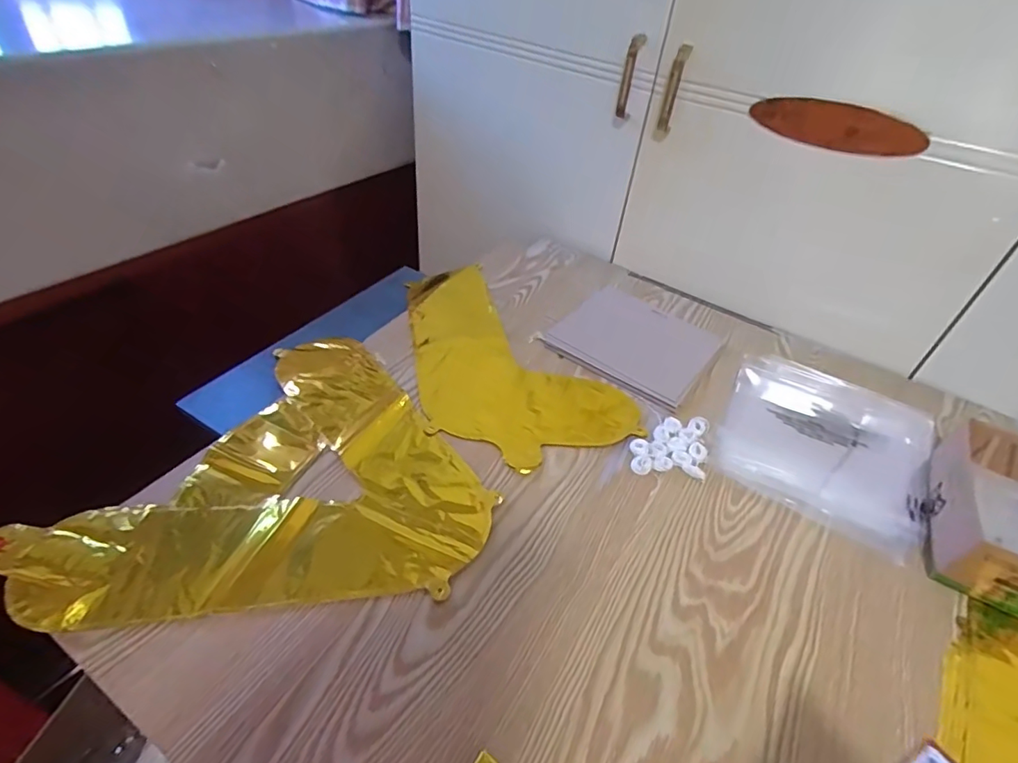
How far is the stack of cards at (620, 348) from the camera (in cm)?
71.1
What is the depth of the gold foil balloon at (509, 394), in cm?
68.3
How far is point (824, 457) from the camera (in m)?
0.601
